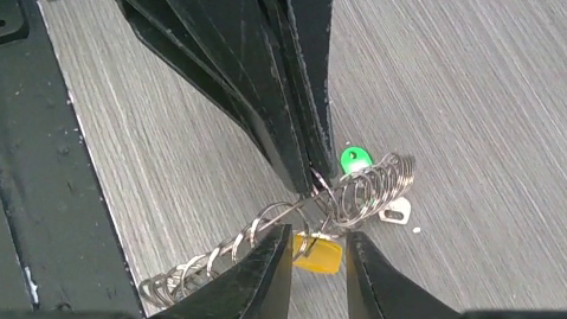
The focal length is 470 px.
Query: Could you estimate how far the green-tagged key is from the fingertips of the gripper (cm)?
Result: 19.2
